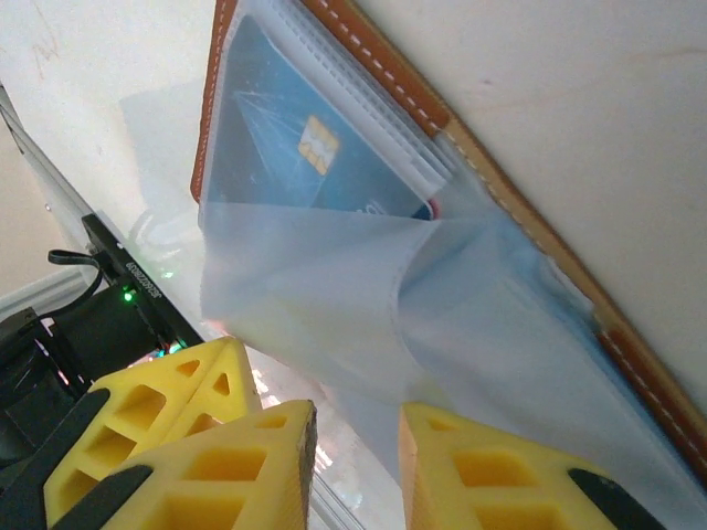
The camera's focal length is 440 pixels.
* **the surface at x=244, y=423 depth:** 8 centimetres.
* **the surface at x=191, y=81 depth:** 14 centimetres.
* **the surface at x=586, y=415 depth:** 8 centimetres.
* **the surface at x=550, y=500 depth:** 6 centimetres.
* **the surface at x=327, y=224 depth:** 10 centimetres.
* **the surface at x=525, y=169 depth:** 7 centimetres.
